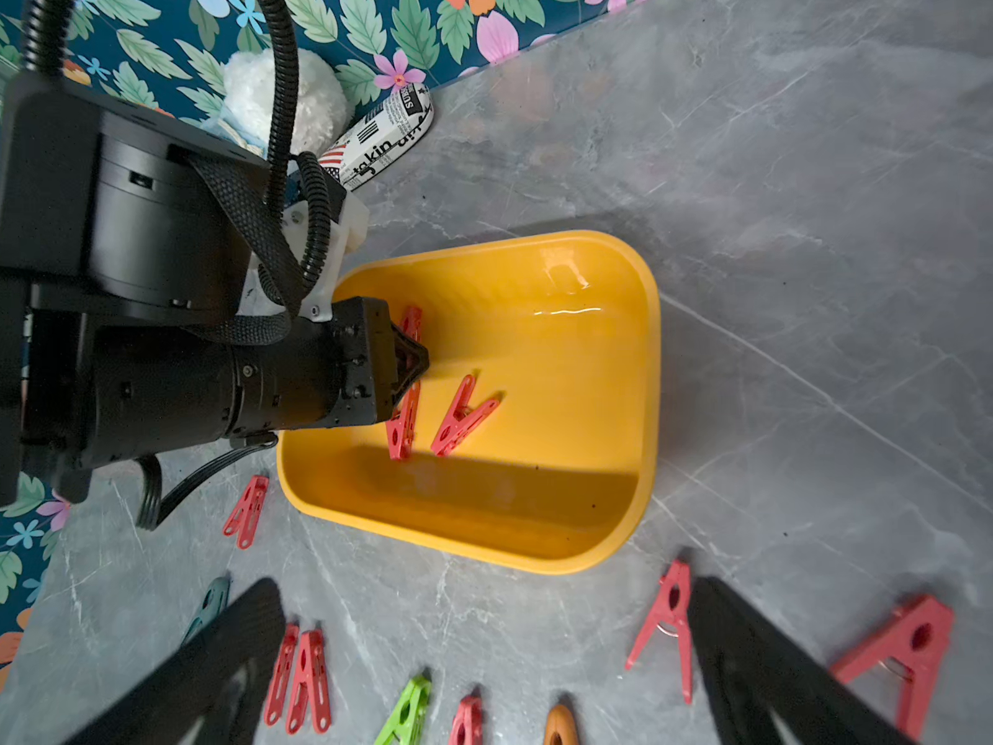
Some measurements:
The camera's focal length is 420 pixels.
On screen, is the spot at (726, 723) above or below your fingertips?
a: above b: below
b
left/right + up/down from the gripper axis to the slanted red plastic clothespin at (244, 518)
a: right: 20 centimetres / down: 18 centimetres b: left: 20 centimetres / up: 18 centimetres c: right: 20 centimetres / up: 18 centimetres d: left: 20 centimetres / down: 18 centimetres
d
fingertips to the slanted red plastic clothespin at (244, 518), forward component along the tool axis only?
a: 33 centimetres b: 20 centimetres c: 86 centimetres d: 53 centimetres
b
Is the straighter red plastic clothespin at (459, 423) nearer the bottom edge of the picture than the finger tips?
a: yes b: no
b
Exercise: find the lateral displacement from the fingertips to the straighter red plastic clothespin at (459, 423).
Left: 1 centimetre
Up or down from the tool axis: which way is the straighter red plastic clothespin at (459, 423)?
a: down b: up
a
